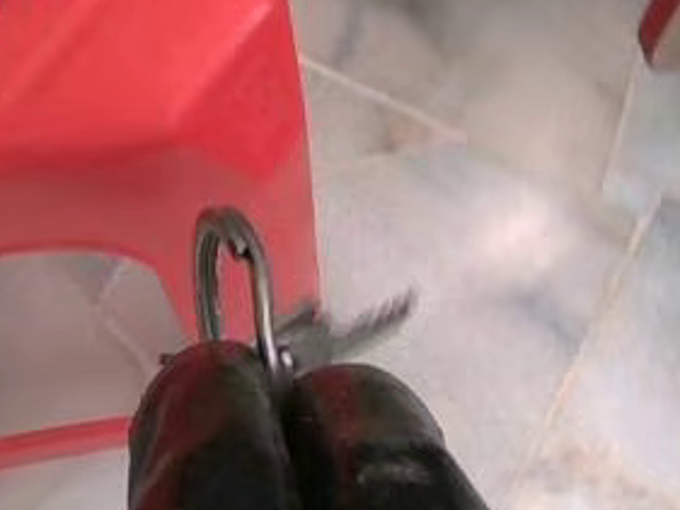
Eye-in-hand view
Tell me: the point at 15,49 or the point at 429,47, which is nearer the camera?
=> point at 15,49
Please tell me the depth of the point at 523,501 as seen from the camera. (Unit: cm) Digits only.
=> 68.6
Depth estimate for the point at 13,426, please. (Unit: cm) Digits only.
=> 65.9
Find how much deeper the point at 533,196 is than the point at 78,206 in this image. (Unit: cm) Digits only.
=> 49.7
